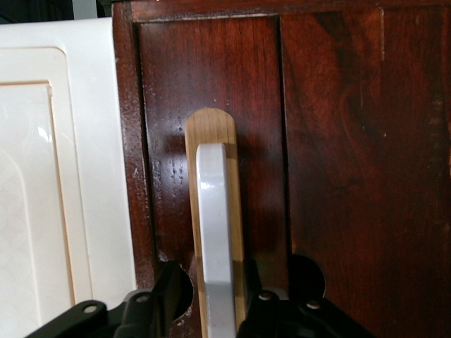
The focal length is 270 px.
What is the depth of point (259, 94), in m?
0.15
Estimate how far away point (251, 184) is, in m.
0.16
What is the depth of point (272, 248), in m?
0.16
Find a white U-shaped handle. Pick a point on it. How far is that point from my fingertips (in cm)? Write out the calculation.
Where the fingertips would meet: pixel (207, 260), depth ≈ 16.3 cm
White U-shaped handle: pixel (210, 155), depth ≈ 12.9 cm
Forward = object depth - fingertip depth = 12.9 - 16.3 = -3.4 cm
Right of the fingertips ≈ 0.4 cm
Down from the fingertips ≈ -6.1 cm
Distance = sqrt(forward^2 + right^2 + down^2) = sqrt((-3.4)^2 + 0.4^2 + (-6.1)^2) = 7.0 cm
